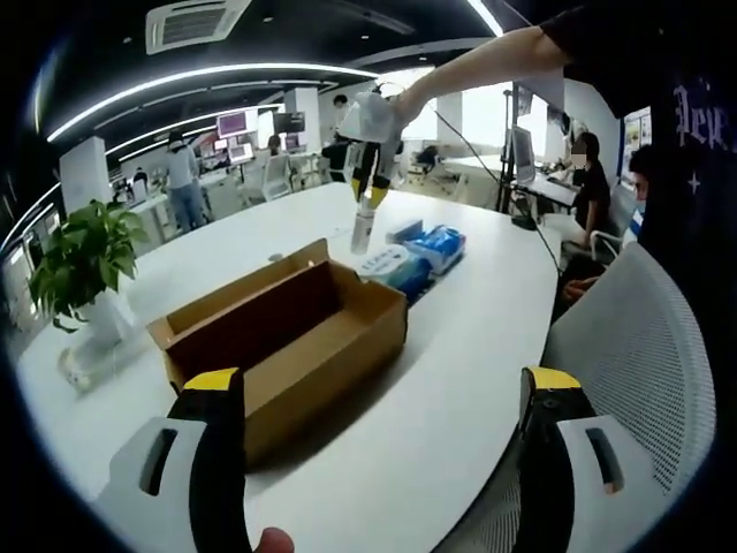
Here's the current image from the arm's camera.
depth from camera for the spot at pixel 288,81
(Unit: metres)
4.34 meters
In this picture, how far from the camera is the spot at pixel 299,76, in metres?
4.36 meters
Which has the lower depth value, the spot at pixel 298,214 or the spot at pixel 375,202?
the spot at pixel 375,202
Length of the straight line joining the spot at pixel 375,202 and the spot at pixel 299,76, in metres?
6.28 meters
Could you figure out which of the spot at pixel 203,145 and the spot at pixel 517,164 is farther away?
the spot at pixel 203,145
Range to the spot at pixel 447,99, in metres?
4.19 meters
